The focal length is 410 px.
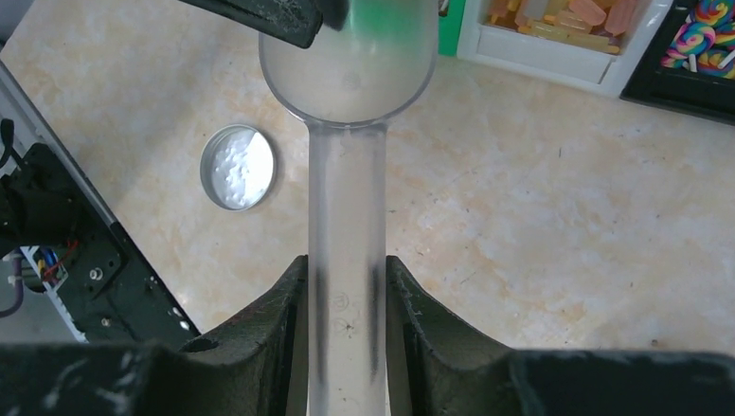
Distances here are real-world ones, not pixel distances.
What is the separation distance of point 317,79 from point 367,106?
0.063 feet

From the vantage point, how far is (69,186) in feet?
1.526

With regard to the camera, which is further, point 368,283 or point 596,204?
point 596,204

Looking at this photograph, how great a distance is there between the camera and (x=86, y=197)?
463 millimetres

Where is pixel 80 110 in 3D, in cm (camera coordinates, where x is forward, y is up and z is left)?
(47.8, 11.6, 34.3)

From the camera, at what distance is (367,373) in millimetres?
121

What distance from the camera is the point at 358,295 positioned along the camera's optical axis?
4.84 inches

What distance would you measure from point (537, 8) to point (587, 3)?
0.035 metres

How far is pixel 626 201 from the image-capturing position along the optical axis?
312 millimetres

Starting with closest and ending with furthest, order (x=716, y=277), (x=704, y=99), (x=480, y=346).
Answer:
(x=480, y=346), (x=704, y=99), (x=716, y=277)

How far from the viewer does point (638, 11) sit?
0.272m

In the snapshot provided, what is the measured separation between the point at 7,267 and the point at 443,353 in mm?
628

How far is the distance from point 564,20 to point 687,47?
8.2 cm

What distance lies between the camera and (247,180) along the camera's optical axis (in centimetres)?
40.5

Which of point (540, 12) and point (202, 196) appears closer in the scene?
point (540, 12)

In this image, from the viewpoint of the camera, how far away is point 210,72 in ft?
1.396

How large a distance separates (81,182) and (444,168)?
0.415 meters

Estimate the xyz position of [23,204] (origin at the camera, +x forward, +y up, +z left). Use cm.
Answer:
(40.3, 0.4, 34.7)

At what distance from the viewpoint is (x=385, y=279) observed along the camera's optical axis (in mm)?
127

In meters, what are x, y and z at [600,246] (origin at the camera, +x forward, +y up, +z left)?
(0.315, -0.030, -0.180)

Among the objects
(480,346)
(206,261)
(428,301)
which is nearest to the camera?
(480,346)

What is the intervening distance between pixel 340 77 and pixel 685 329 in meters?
0.319

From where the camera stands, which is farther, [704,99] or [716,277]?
[716,277]
